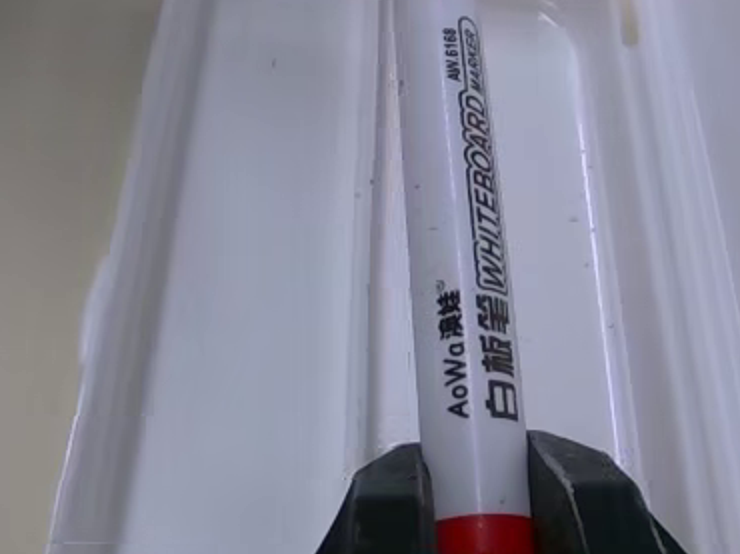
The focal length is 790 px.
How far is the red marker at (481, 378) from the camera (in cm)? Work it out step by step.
True span ≈ 1.2 cm
Edges: (416, 384), (518, 375)
Span in pixels = √((518 − 416)² + (384 − 375)²) = 102 px
Distance from the camera = focal length × true span / span in pixels = 790 × 1.2 / 102 = 9.3 cm
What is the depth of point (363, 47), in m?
0.168
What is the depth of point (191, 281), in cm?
14.0
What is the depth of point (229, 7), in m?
0.166
